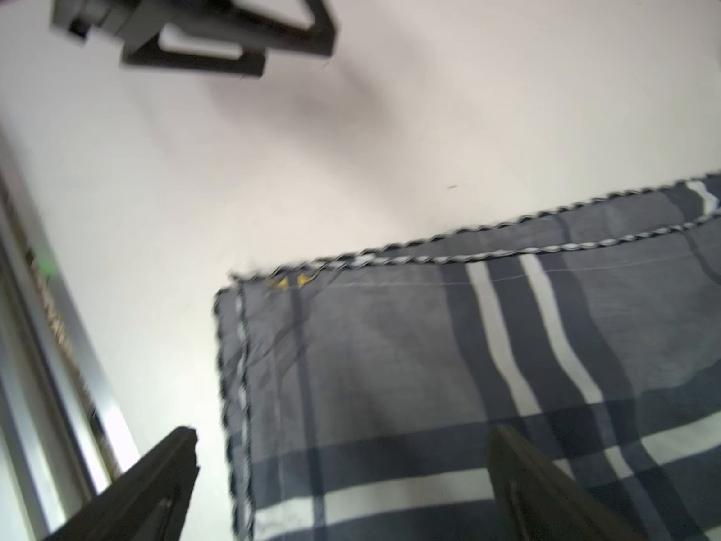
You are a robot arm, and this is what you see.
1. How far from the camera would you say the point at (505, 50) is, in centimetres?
32.2 centimetres
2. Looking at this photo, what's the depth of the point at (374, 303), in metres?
0.219 metres
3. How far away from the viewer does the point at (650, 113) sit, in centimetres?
30.9 centimetres
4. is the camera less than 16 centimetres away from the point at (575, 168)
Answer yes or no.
no
